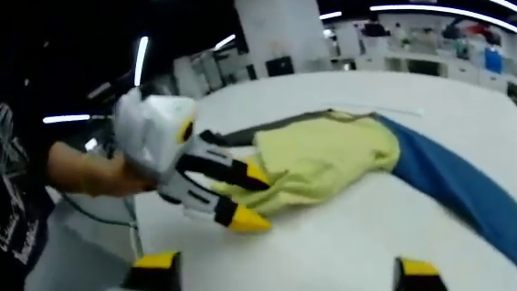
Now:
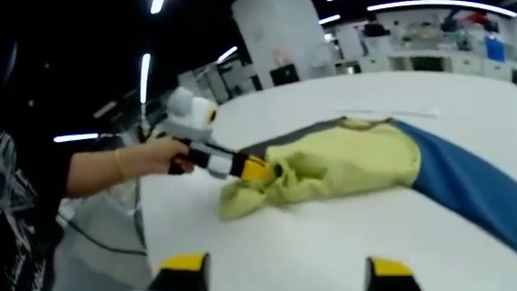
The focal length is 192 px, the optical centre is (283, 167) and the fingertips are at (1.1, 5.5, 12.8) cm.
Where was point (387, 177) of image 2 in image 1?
[368, 166]
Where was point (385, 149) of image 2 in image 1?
[367, 141]
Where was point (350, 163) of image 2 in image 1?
[333, 153]
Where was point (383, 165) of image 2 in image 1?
[364, 155]
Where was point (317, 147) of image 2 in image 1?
[302, 136]
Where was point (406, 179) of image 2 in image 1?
[385, 168]
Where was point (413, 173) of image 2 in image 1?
[392, 163]
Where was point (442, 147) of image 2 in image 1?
[421, 142]
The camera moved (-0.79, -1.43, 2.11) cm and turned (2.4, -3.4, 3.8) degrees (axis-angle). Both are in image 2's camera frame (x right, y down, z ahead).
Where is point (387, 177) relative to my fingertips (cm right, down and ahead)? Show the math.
In image 1: (368, 166)
Lens distortion: too large to triangulate
Depth by eye ≈ 20.5 cm
Right of the camera ≈ 12.4 cm
Down from the camera ≈ 1.1 cm
From the fingertips = (right, down, depth) − fingertips = (12.4, 1.1, 20.5) − (1.1, 5.5, 12.8) = (11.3, -4.4, 7.7) cm
If I closed now, would that point be between the fingertips? no
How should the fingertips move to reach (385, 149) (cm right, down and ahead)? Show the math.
In image 1: (367, 141)
Lens distortion: too large to triangulate
Depth by eye ≈ 27.7 cm
Right of the camera ≈ 16.5 cm
Down from the camera ≈ -2.9 cm
From the fingertips = (right, down, depth) − fingertips = (16.5, -2.9, 27.7) − (1.1, 5.5, 12.8) = (15.4, -8.4, 14.9) cm
If I closed now, would that point be between the fingertips? no
